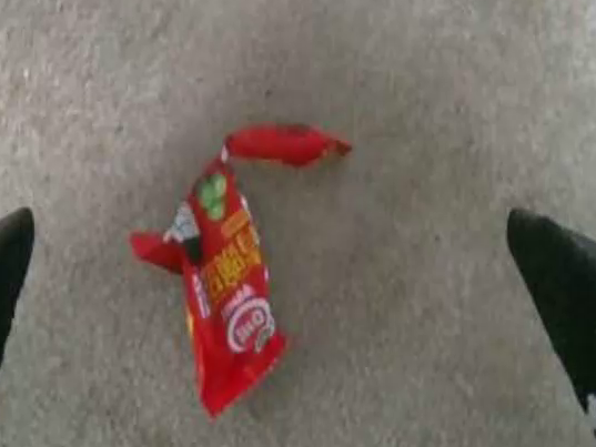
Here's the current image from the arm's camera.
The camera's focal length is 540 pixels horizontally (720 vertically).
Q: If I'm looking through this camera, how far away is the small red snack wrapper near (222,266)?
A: 8.5 in.
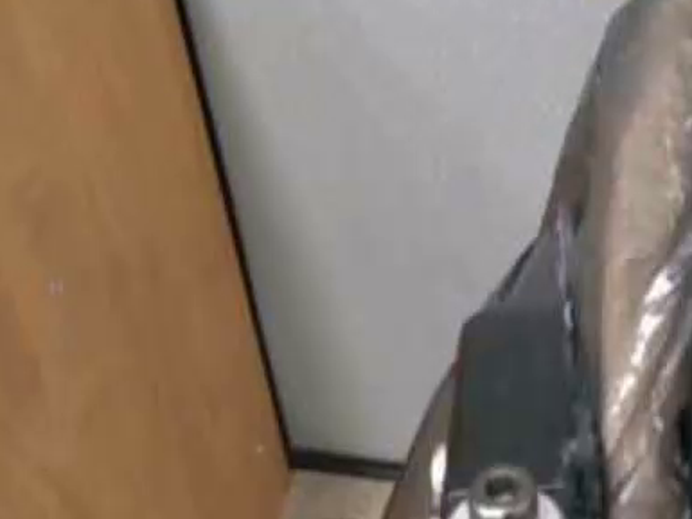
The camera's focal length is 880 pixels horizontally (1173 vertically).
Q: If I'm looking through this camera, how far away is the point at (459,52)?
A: 19.8 in.
